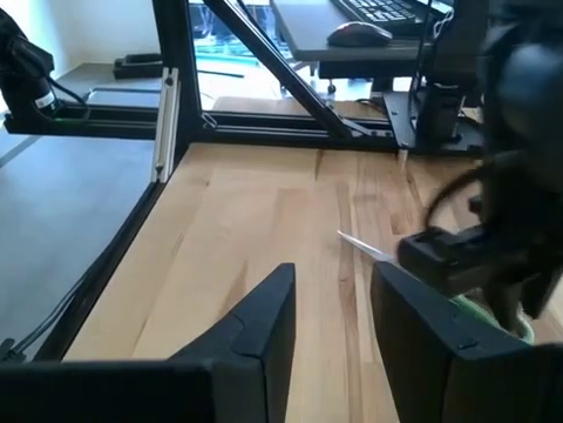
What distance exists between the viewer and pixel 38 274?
4.680ft

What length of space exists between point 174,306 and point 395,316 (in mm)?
279

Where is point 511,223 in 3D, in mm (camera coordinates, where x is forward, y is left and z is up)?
(232, -145, -8)

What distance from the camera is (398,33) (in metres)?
0.77

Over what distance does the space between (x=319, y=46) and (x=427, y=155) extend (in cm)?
34.8

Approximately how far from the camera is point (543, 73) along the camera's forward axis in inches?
5.56

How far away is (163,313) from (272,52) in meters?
0.36

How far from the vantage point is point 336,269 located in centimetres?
36.1

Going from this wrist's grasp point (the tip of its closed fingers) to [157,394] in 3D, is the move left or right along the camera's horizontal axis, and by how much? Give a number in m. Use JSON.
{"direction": "left", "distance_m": 0.026}

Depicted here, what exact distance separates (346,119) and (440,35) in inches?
7.19

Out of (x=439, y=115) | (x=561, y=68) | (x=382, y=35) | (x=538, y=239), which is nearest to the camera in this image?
(x=561, y=68)

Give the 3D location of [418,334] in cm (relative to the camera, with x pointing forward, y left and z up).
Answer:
(6.8, -2.5, -2.2)

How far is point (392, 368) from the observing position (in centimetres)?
8.4

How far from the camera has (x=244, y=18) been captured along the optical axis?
0.48 meters

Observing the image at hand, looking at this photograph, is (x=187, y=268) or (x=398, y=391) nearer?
(x=398, y=391)

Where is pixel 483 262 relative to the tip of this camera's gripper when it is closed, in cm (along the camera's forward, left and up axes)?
(11.3, -10.7, -1.2)

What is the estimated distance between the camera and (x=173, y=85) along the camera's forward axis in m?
0.50

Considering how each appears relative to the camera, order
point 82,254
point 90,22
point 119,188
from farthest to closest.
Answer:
1. point 90,22
2. point 119,188
3. point 82,254

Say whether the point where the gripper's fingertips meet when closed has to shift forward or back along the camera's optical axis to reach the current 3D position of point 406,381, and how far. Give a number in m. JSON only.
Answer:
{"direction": "back", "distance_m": 0.033}

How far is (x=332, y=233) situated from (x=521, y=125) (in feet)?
0.86

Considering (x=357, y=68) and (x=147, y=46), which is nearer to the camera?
(x=357, y=68)

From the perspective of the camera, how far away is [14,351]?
0.846 ft

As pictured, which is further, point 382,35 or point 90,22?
point 90,22

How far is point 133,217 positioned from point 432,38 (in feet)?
1.38

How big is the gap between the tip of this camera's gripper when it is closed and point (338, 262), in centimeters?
26.6

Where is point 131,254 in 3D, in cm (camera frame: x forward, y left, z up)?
(37.6, 14.6, -4.2)

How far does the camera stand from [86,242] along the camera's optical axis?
156.9 cm
